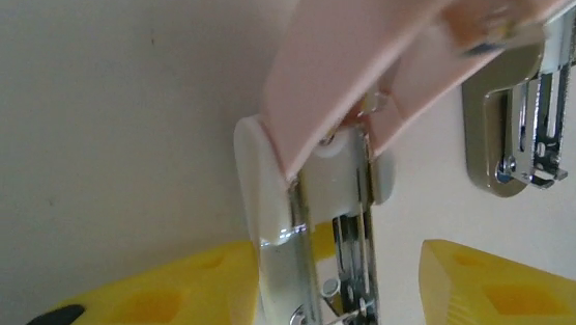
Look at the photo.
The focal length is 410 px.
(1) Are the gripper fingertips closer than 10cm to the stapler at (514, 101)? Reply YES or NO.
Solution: YES
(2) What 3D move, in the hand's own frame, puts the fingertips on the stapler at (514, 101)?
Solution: 4.9cm right / 2.5cm up / 3.3cm forward
